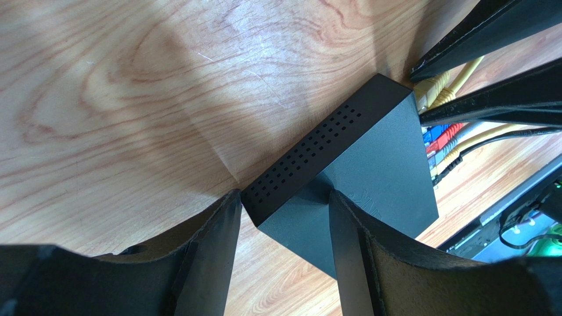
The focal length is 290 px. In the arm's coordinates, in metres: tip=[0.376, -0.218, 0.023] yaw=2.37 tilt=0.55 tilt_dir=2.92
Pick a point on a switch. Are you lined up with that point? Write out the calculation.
Switch: at (376, 158)
Where the gripper would land: (283, 196)
Error right in the picture ≈ 0.050 m
Error up in the picture ≈ 0.016 m
Picture right, in the arm's axes = (cos(yaw), sin(yaw)) = (cos(2.37), sin(2.37)) = (-0.717, 0.697)
Picture up, in the arm's axes = (-sin(yaw), cos(yaw)) = (-0.697, -0.717)
Move = error right · picture right + error up · picture up = 0.050 · (-0.717, 0.697) + 0.016 · (-0.697, -0.717) = (-0.047, 0.023) m
Target = tip + move = (0.376, -0.218) + (-0.047, 0.023) = (0.329, -0.195) m
Length of the move = √((-0.047)² + 0.023²) = 0.052 m
Lined up (within 0.02 m)? 0.052 ≥ 0.02, so no
